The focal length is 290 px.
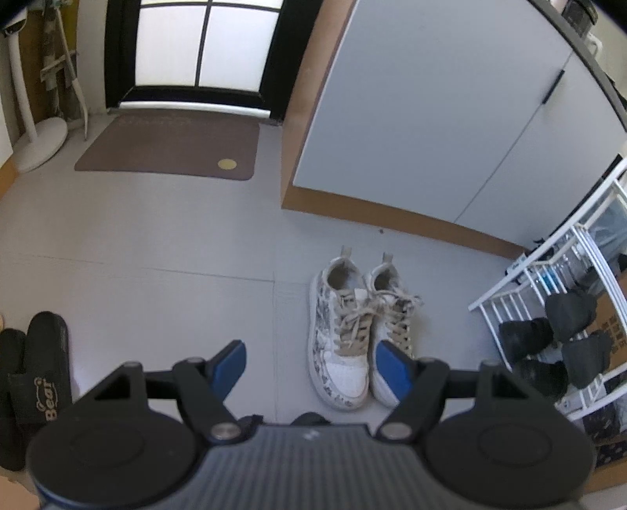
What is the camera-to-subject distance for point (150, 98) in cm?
82.8

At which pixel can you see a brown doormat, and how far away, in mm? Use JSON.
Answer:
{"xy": [169, 147], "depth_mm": 761}

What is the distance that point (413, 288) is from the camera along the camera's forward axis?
69.6cm

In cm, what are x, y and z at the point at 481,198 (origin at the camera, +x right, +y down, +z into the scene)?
(48.0, -21.1, 69.5)

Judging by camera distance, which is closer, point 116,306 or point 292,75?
point 116,306

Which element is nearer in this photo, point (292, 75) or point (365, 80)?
point (365, 80)

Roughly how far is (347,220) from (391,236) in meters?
0.135

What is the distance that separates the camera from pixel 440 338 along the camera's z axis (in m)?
0.631

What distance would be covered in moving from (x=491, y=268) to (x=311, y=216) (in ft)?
2.113

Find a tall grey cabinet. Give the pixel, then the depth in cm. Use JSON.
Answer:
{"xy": [431, 118], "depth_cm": 51.3}

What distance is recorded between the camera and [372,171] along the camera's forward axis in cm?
63.2

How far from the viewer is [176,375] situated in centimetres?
8.5

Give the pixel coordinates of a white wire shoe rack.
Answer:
[572,231]

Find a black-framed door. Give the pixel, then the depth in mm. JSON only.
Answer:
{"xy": [204, 47], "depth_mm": 723}

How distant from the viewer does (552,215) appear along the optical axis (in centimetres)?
72.9

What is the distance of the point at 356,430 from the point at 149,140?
1.003m

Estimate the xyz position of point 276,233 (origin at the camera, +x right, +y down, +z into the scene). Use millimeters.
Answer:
(-82, -93, 669)

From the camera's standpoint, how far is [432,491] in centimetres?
3.9

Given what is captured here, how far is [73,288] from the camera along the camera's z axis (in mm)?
442

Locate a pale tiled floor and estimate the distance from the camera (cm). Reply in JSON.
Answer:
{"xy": [137, 243], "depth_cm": 54.6}

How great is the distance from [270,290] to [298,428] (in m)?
0.522
